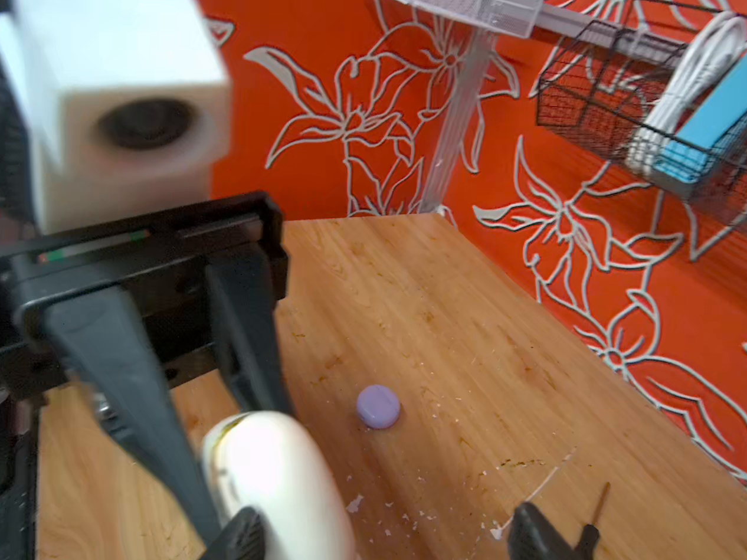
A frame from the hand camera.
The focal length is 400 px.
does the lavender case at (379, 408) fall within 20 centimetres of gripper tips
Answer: no
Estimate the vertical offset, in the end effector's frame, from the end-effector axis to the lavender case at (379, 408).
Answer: 21.0 centimetres down
